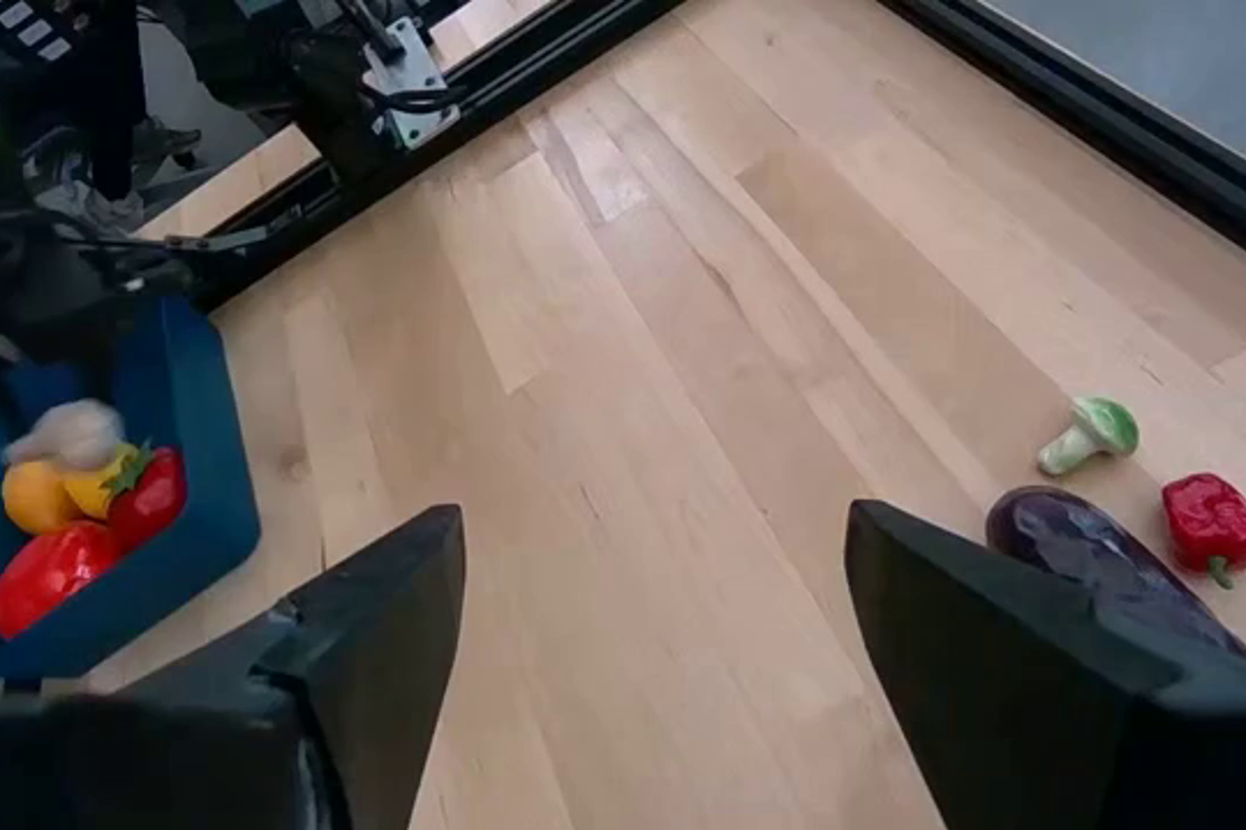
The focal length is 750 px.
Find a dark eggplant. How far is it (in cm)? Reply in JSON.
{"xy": [1101, 567], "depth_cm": 26.1}
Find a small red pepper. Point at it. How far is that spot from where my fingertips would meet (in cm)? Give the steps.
Where the fingertips would meet: pixel (646, 544), depth ≈ 10.9 cm
Small red pepper: pixel (1214, 521), depth ≈ 26.6 cm
Ahead = object depth - fingertip depth = 26.6 - 10.9 = 15.7 cm
Right of the fingertips ≈ 21.9 cm
Down from the fingertips ≈ 1.9 cm
Total distance = sqrt(ahead^2 + right^2 + down^2) = sqrt(15.7^2 + 21.9^2 + 1.9^2) = 27.0 cm
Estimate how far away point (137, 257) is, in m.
0.463
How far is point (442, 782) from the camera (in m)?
0.359
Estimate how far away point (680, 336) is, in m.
0.429
